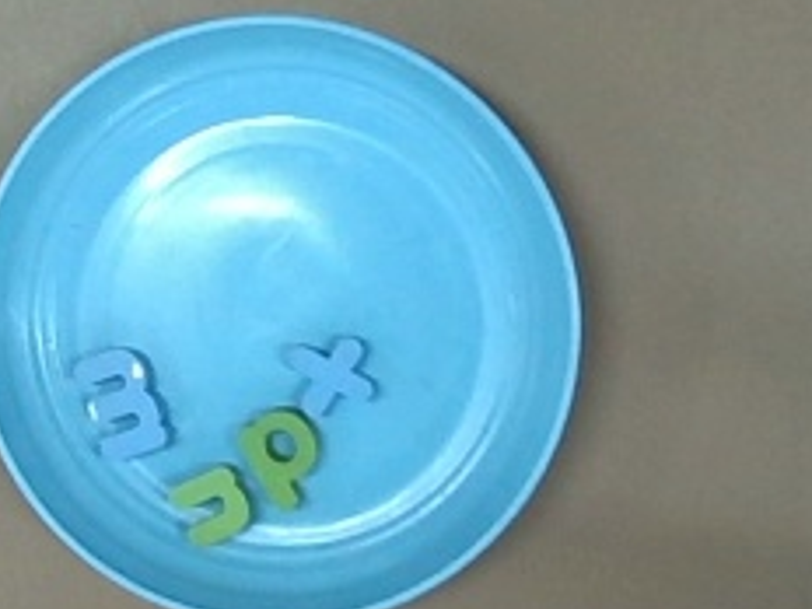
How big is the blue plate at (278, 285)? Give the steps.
Actual size ~ 20.0 cm
Edge pixels: (58, 105), (491, 538)
Size in pixels = sqrt((491 - 58)**2 + (538 - 105)**2) = 612 px
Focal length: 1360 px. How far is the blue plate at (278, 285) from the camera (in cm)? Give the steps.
Distance = focal length * actual size / size in pixels = 1360 * 20.0 / 612 = 44.4 cm
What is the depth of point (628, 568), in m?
0.462
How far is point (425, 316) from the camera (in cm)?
45.6
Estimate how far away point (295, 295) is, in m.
0.460
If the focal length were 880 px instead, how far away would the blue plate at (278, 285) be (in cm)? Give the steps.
Distance = focal length * actual size / size in pixels = 880 * 20.0 / 612 = 28.8 cm
